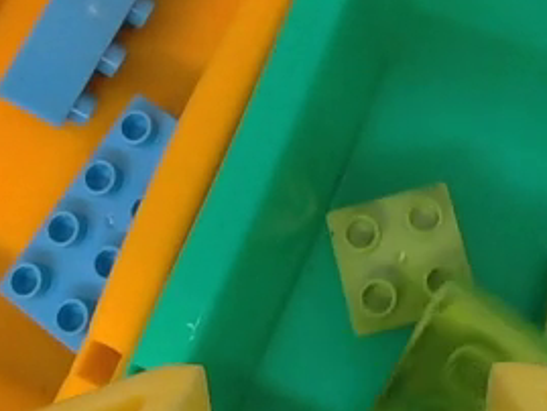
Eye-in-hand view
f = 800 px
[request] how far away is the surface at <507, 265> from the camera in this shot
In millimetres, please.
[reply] Roughly 214 mm.
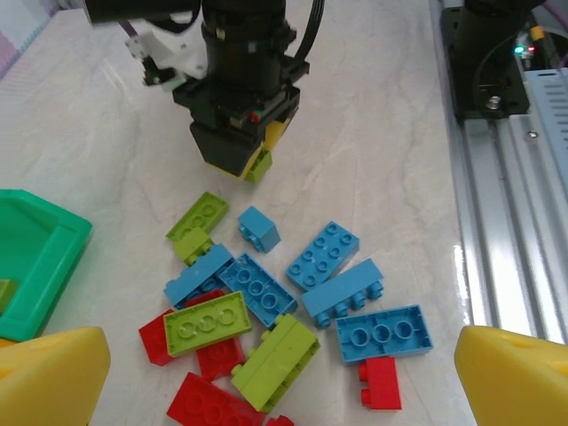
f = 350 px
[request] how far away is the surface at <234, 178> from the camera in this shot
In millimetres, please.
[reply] Roughly 385 mm.
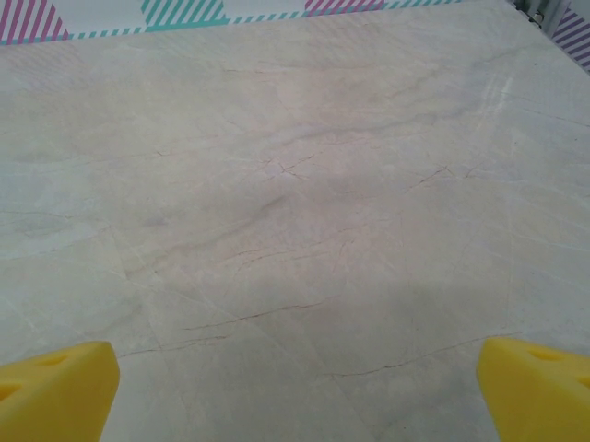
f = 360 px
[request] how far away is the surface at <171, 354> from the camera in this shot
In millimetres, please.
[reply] Roughly 161 mm.
